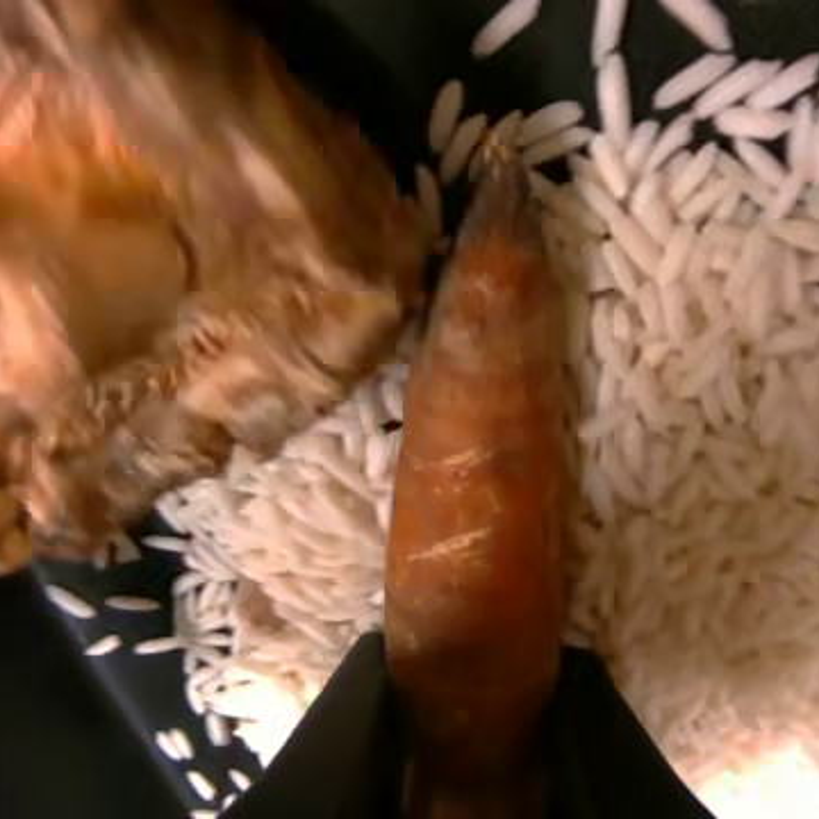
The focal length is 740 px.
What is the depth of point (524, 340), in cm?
6.8
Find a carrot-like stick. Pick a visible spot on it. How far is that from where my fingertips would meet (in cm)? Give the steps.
Where the fingertips would meet: at (462, 673), depth ≈ 9.5 cm
Carrot-like stick: at (476, 594), depth ≈ 7.4 cm
Forward = object depth - fingertip depth = 7.4 - 9.5 = -2.1 cm
Right of the fingertips ≈ 0.2 cm
Down from the fingertips ≈ -1.5 cm
Total distance = √(forward² + right² + down²) = √((-2.1)² + 0.2² + (-1.5)²) = 2.6 cm
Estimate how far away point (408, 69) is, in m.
0.065
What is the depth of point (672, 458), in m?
0.079
